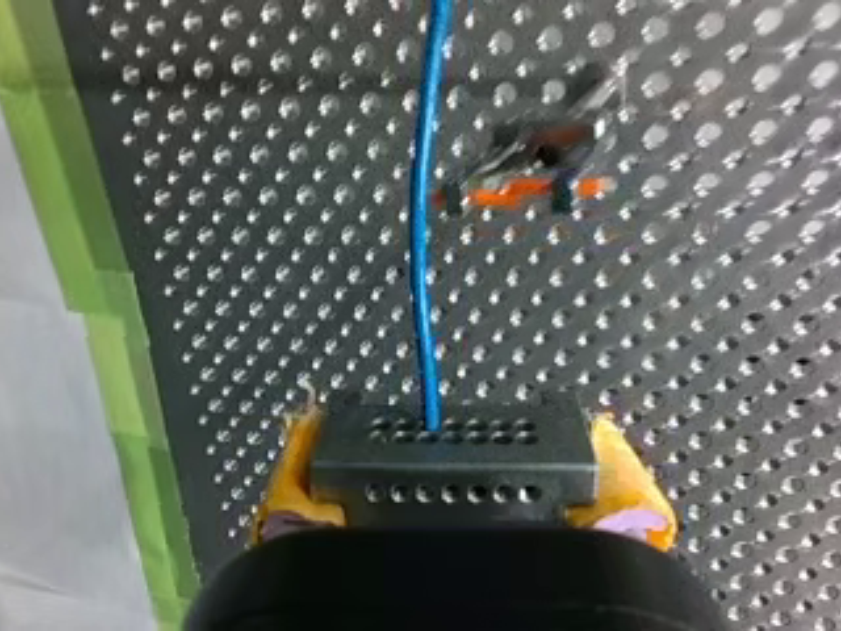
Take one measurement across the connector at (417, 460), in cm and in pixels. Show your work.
Actual span ≈ 4.0 cm
Edge pixels: (314, 459), (595, 462)
Apparent span = √((595 − 314)² + (462 − 459)²) = 281 px
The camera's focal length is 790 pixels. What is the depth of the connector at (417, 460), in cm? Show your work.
Depth = focal length × actual span / apparent span = 790 × 4.0 / 281 = 11.2 cm
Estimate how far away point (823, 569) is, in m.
0.376
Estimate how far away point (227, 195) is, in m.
0.389
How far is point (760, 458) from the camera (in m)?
0.362
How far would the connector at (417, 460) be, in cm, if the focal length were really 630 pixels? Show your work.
Depth = focal length × actual span / apparent span = 630 × 4.0 / 281 = 9.0 cm
